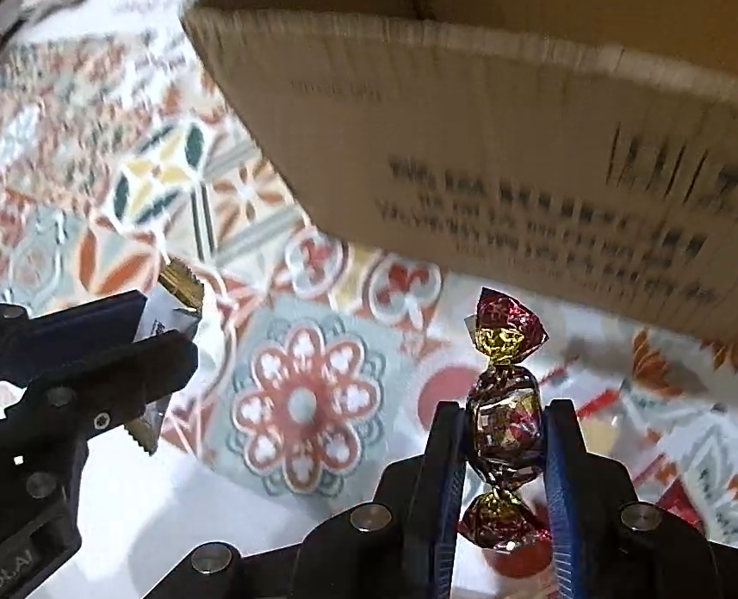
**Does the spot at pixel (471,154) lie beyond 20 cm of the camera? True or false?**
false

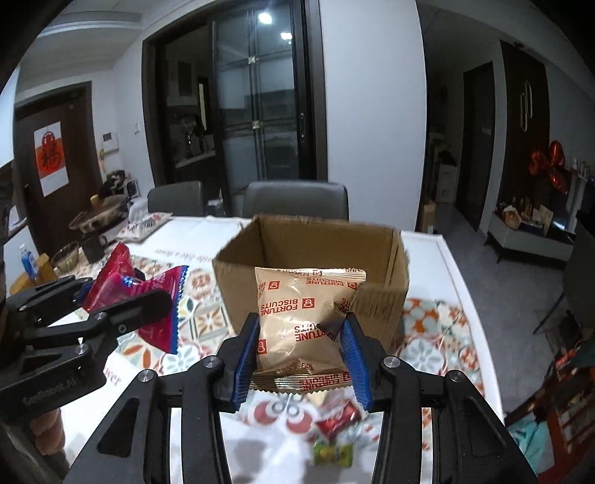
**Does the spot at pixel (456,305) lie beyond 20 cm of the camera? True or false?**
true

